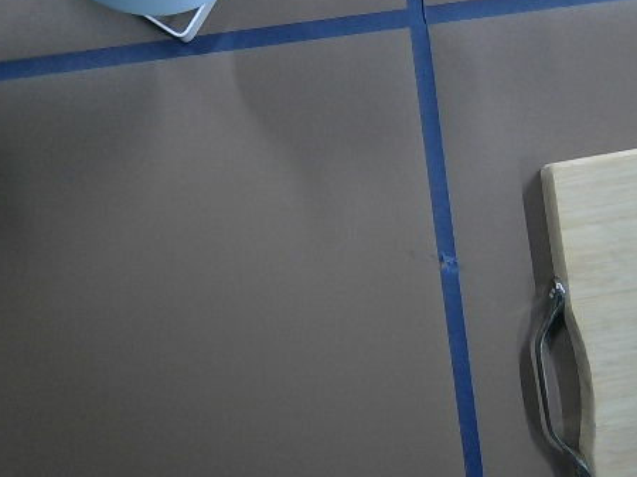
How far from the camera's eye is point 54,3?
0.352 m

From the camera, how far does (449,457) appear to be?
1.205 feet

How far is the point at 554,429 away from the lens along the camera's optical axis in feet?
1.198

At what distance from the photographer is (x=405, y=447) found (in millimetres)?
367

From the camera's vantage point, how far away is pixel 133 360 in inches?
14.35

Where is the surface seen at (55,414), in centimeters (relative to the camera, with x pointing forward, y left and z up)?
(36.7, 14.3, -9.6)

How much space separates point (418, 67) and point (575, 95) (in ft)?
0.286

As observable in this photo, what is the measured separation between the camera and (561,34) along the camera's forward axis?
0.350 meters

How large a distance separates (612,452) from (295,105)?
0.255 m

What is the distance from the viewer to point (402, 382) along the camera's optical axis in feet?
1.196

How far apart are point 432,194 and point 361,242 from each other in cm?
4.7

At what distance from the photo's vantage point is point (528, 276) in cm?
35.9

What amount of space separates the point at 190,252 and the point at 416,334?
132mm

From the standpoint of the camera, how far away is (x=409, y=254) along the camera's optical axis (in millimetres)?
359

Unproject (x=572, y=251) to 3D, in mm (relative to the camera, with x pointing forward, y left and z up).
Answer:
(344, -135, -7)

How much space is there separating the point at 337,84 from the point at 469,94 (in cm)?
7.1

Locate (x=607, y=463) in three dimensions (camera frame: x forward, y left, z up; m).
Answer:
(0.353, -0.158, -0.123)

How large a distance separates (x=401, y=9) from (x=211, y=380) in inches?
8.89
